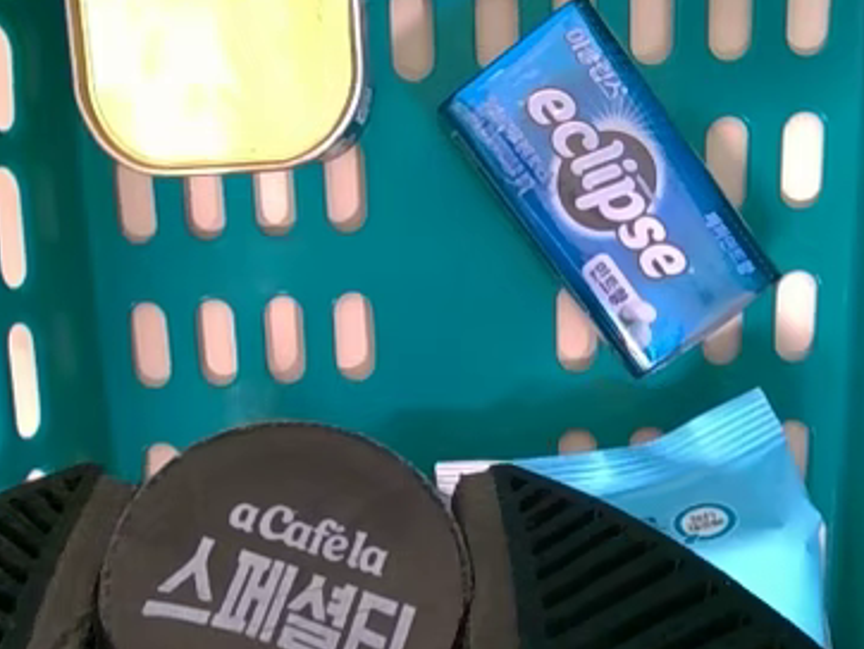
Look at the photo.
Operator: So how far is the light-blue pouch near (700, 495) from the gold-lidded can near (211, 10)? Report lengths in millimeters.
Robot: ~146 mm
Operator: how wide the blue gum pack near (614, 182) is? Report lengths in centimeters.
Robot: ~3.8 cm
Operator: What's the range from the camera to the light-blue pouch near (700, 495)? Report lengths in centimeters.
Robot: ~21.2 cm
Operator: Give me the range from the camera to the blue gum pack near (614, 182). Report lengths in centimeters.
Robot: ~20.1 cm
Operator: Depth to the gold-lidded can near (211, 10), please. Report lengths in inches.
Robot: ~6.9 in
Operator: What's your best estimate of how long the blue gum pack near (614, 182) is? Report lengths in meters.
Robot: ~0.076 m
